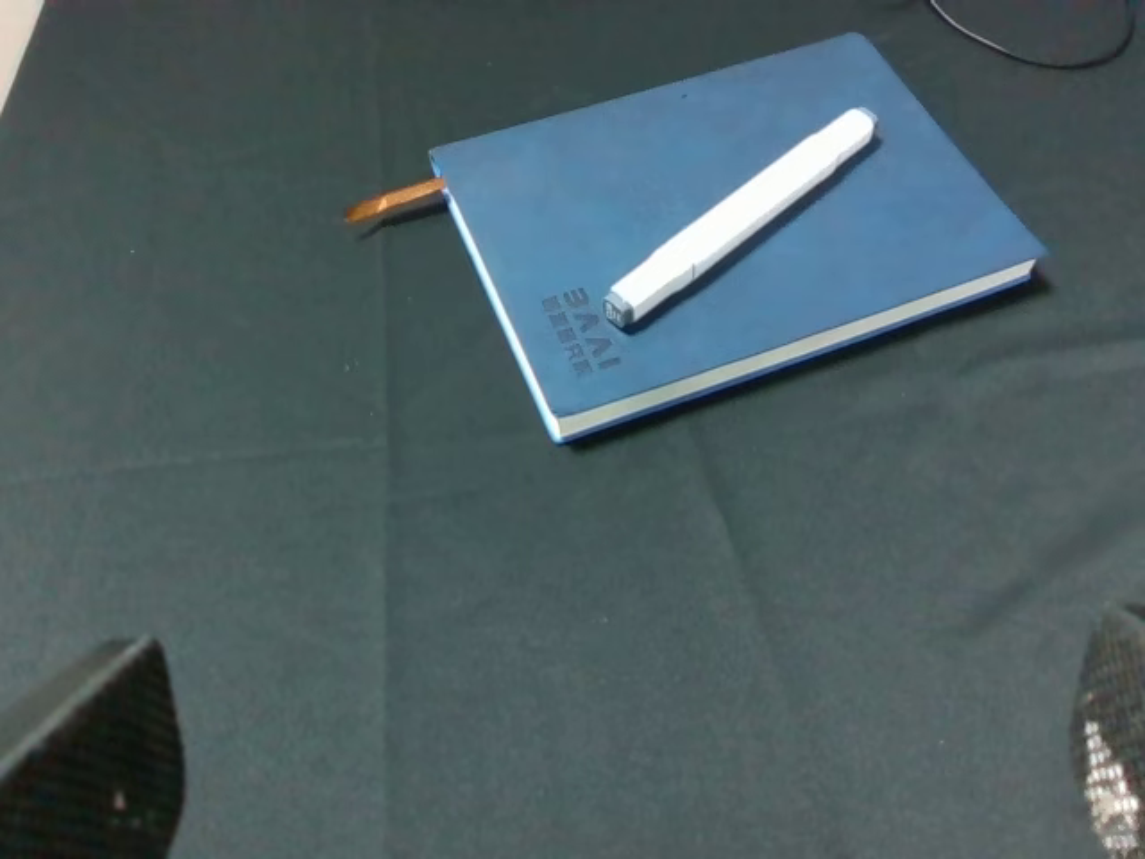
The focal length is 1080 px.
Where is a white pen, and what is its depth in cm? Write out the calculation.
Pixel: (773, 188)
Edges: (726, 197), (754, 234)
Size in pixels = sqrt((754 - 726)^2 + (234 - 197)^2) = 46 px
Actual size ≈ 1.8 cm
Depth = focal length * actual size / size in pixels = 1080 * 1.8 / 46 = 42.3 cm
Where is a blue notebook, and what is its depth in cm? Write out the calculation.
Pixel: (566, 197)
Edges: (491, 298), (951, 141)
Size in pixels = sqrt((951 - 491)^2 + (298 - 141)^2) = 486 px
Actual size ≈ 20.8 cm
Depth = focal length * actual size / size in pixels = 1080 * 20.8 / 486 = 46.2 cm
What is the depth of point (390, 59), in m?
0.53
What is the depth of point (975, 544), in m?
0.38
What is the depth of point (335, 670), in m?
0.35
